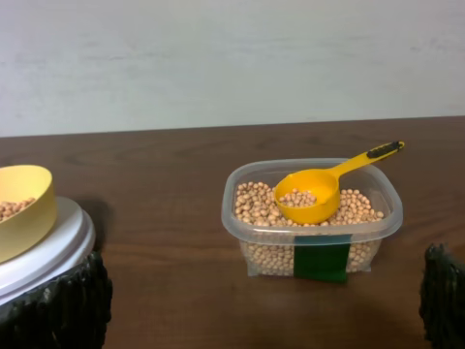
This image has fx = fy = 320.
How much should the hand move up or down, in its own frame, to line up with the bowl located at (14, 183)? down 7.7 centimetres
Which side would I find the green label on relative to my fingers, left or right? right
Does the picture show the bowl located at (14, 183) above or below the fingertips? above
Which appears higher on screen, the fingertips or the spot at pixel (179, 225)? the spot at pixel (179, 225)
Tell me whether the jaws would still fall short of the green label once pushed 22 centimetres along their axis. no
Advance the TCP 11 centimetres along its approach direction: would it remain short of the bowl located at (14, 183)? yes
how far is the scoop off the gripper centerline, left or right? right 5.5 centimetres
